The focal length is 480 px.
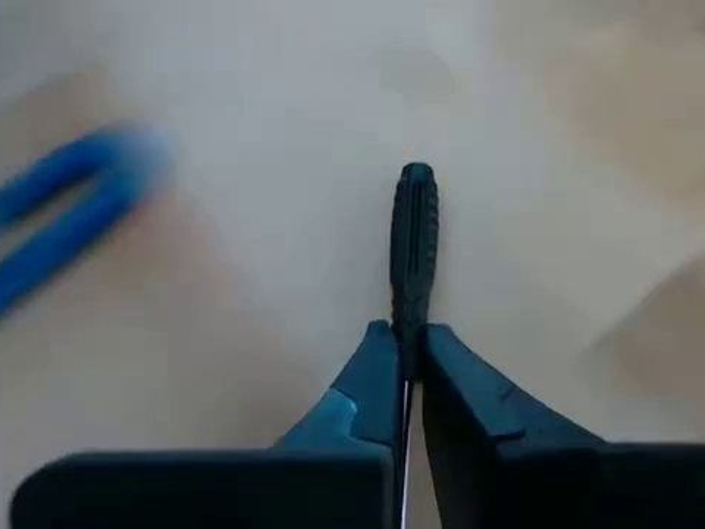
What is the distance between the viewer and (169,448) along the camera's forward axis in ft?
0.35

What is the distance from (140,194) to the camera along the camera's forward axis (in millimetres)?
129

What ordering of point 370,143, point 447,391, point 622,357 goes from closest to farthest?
point 447,391
point 622,357
point 370,143

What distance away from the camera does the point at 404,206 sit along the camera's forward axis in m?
0.12

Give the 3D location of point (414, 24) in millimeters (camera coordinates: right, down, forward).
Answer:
(19, -75, 147)

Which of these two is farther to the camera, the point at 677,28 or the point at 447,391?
the point at 677,28

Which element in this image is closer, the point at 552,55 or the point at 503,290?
the point at 503,290

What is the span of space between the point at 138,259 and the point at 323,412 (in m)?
0.08

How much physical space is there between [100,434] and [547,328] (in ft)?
0.35

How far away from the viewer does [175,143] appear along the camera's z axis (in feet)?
0.44

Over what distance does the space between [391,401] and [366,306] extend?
0.05 m

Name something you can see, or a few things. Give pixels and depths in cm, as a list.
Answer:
- screwdriver (413, 234): 11.5 cm

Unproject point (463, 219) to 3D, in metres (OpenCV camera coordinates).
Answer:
(0.029, -0.012, 0.122)

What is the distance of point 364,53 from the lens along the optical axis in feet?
0.47

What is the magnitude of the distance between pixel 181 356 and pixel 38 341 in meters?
0.04

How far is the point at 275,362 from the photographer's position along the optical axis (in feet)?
0.37

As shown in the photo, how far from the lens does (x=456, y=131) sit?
0.433ft

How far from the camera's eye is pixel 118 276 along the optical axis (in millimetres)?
121
